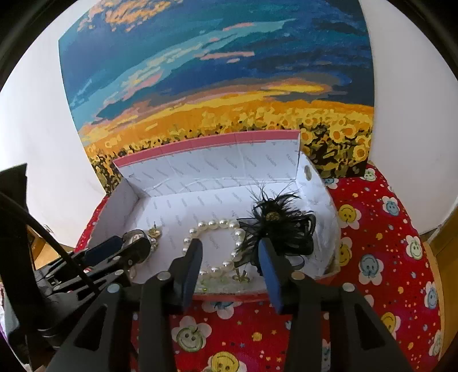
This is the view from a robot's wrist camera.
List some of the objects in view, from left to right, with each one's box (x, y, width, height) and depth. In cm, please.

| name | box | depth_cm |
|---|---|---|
| white cardboard box | [88, 131, 252, 163] | 27.1 |
| pearl bracelet | [182, 219, 64, 59] | 16.7 |
| black feather hair accessory | [234, 187, 82, 88] | 15.3 |

